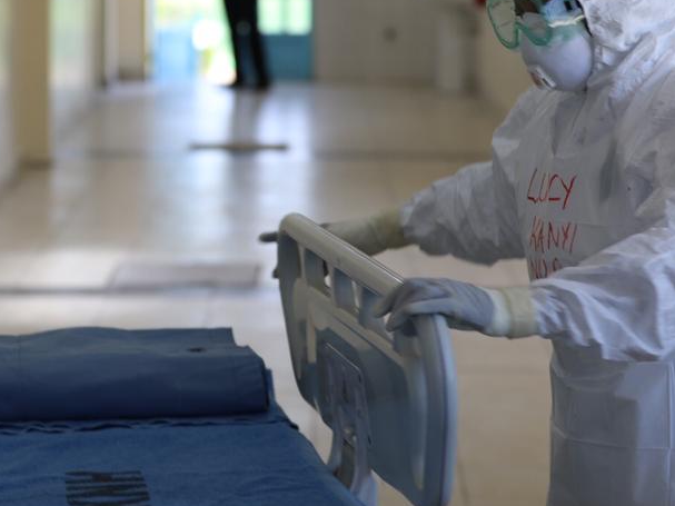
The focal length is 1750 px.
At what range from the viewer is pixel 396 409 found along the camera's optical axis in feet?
7.55

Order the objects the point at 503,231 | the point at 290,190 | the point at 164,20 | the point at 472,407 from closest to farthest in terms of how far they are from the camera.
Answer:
the point at 503,231
the point at 472,407
the point at 290,190
the point at 164,20

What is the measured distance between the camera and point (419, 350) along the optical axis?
214cm

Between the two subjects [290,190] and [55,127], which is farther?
[55,127]

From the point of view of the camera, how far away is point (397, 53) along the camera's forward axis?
14.3 m

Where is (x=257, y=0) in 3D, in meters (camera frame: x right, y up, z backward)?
(-0.59, 1.85, -12.77)

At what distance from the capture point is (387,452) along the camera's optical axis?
2.39 m

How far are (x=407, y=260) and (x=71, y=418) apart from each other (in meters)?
4.15

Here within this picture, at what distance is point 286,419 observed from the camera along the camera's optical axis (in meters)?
2.74

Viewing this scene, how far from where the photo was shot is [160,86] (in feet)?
44.3

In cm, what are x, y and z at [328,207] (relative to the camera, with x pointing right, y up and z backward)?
(-4, 21, -796)

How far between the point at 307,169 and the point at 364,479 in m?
6.64

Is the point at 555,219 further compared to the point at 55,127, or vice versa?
the point at 55,127

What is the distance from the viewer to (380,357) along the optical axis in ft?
7.67

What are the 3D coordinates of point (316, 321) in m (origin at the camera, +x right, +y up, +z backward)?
(-0.03, -0.10, -2.66)

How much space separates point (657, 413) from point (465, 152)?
747cm

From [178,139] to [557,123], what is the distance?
7.87 m

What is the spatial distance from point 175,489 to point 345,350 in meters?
0.32

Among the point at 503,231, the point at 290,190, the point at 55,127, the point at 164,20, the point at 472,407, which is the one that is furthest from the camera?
the point at 164,20

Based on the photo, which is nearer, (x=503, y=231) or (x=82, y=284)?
(x=503, y=231)

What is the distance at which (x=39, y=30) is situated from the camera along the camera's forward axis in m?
9.27

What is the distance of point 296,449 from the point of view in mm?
2555

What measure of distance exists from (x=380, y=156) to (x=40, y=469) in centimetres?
732
